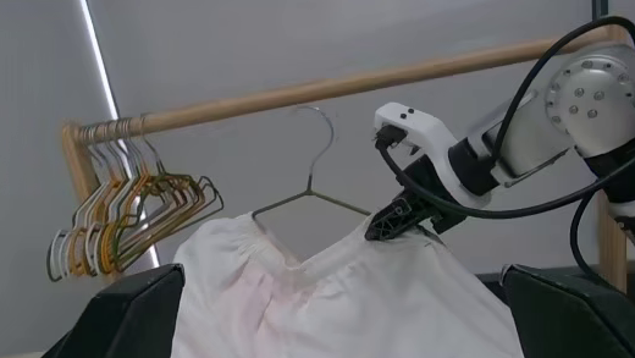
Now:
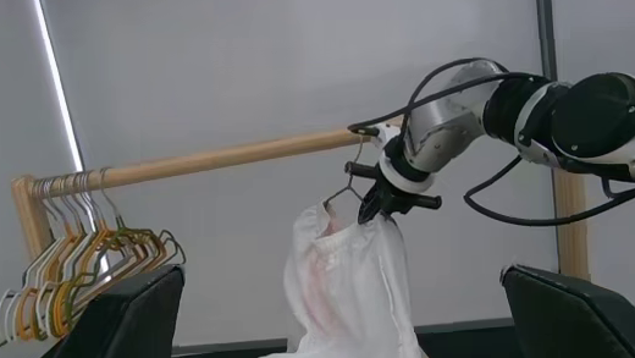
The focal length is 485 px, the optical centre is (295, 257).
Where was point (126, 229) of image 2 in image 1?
[166, 174]
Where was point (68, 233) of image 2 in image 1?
[112, 178]
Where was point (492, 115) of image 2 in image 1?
moved
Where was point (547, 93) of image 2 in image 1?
moved
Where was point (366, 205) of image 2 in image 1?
moved
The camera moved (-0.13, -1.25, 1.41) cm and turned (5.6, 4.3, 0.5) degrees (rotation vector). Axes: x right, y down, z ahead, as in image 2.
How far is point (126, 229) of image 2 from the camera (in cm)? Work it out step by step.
In image 1: (166, 174)
Lens distortion: small
With the camera's turn undone = (166, 174) rotated by (-5.6, -4.3, -0.5) degrees = (127, 222)
Shift in y = 222 - 229 = -7 px, too small to triangulate
Depth: about 76.7 cm
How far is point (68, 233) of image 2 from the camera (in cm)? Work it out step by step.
In image 1: (112, 178)
Lens distortion: small
With the camera's turn undone = (112, 178) rotated by (-5.6, -4.3, -0.5) degrees = (71, 226)
Shift in y = 226 - 233 = -7 px, too small to triangulate
Depth: about 72.8 cm
